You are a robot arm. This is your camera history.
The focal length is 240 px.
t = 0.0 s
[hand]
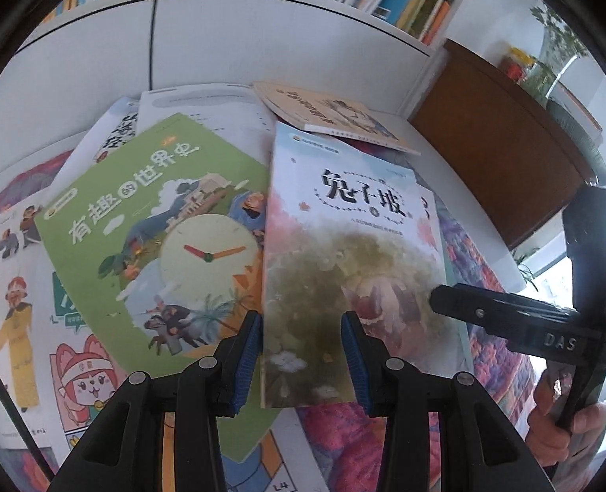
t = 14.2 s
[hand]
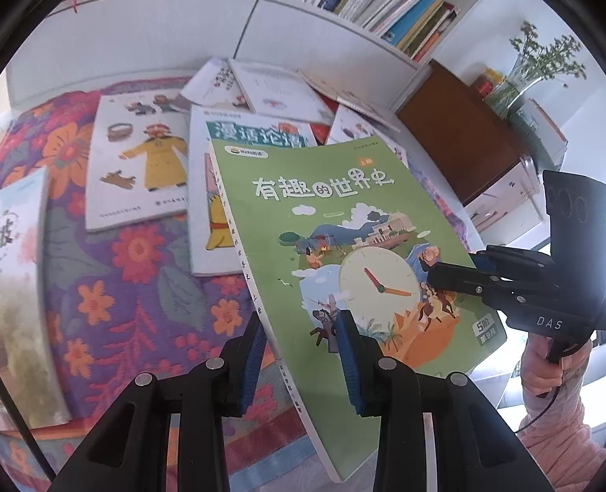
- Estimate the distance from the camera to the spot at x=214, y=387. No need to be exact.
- 64 mm
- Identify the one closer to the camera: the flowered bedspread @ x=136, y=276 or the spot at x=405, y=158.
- the flowered bedspread @ x=136, y=276
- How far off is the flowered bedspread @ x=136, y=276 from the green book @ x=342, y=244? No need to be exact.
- 149 mm
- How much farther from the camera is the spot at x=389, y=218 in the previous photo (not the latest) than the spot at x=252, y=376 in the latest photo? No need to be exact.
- 121 mm
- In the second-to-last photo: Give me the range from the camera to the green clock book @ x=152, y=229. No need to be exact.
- 134 mm
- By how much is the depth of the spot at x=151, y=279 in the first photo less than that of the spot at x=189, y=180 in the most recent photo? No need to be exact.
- 76 mm
